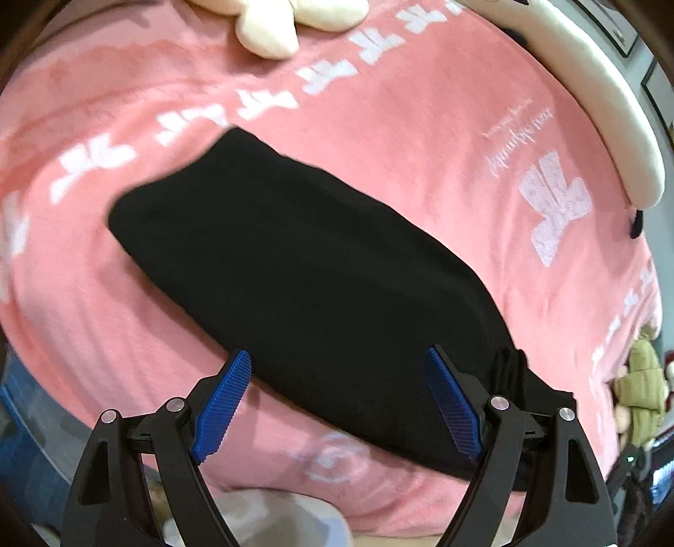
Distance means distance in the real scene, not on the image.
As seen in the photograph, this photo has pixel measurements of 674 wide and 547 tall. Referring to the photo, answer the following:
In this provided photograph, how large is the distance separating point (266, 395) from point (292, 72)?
531mm

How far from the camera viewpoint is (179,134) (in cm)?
22.7

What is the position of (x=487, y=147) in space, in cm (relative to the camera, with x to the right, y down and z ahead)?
(30.7, -27.6, 41.5)

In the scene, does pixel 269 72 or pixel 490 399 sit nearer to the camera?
pixel 490 399

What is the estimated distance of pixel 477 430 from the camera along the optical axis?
6.1cm

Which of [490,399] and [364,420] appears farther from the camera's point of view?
[364,420]

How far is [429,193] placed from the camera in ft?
1.303

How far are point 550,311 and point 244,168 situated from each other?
0.642 m

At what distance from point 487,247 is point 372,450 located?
42.4 cm

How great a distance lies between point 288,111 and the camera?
35.4 centimetres

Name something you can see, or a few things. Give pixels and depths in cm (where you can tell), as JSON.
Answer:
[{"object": "pink blanket", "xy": [421, 139], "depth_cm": 40.5}, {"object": "cream plush flower", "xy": [269, 25]}, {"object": "cream pillow", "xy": [610, 113]}, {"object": "black pants", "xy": [303, 269]}]

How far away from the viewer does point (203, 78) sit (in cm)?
28.1

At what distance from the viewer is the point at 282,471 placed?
146 millimetres

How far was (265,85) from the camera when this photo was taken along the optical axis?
36.2 cm

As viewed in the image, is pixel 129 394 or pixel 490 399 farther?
pixel 129 394

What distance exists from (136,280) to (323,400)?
0.519 feet

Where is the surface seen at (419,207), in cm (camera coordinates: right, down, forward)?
(12.7, -11.7, 37.9)

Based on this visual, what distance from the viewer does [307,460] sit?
152mm
